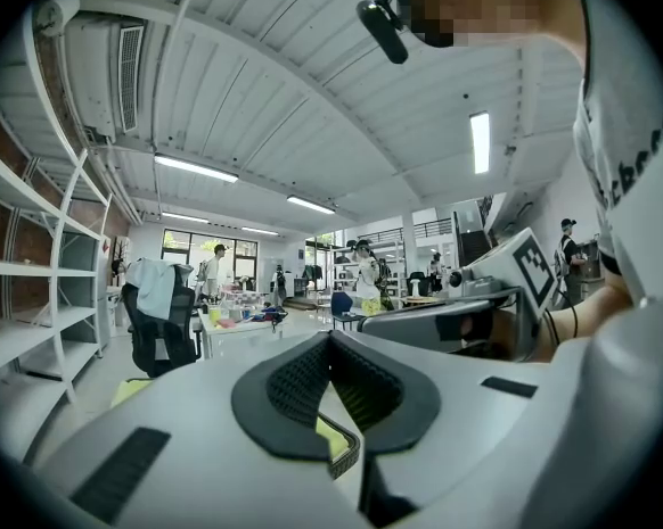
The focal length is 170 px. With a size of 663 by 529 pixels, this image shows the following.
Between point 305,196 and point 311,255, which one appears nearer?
point 305,196

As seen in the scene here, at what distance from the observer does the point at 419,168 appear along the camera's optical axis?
95.57 inches

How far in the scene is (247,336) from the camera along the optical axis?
1.017m

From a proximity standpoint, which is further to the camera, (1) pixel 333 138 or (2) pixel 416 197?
(2) pixel 416 197

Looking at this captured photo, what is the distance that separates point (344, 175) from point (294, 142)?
44.58 inches

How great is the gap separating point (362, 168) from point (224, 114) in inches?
85.45

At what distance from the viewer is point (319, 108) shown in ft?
4.736

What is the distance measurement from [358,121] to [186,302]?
2402mm

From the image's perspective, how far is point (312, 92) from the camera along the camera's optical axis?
1076 mm

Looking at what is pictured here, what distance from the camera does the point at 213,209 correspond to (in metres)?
3.609

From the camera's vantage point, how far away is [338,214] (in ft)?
13.648

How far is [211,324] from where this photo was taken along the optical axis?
0.955 m

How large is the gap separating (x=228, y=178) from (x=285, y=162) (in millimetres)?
902

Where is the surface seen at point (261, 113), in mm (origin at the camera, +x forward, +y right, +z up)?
(1421, -787, 1690)

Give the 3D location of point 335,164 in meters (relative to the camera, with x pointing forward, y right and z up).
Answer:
(2.489, 0.069, 1.612)

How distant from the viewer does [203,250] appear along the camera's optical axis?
4665 millimetres

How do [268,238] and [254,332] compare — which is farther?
[268,238]

